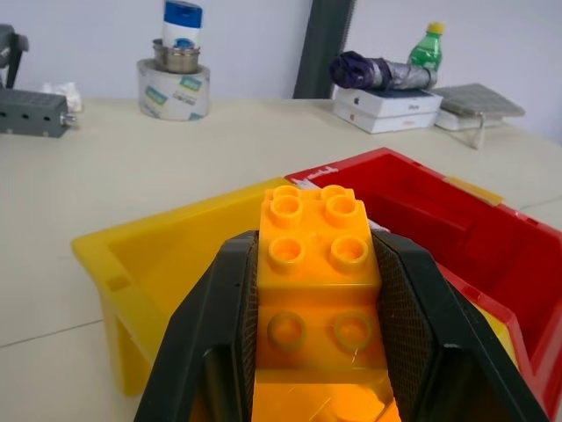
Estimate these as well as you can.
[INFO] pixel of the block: column 318, row 273
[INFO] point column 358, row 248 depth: 3.5 inches
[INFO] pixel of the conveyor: not in frame
